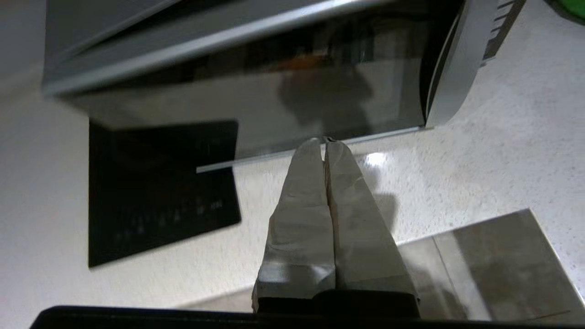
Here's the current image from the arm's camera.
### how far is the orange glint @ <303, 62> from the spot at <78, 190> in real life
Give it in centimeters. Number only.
57.3

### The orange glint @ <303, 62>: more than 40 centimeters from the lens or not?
nope

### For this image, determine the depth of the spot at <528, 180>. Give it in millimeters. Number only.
389

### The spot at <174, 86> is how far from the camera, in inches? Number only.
10.6

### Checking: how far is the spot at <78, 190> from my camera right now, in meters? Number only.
0.591

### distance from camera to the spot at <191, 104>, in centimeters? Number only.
30.4

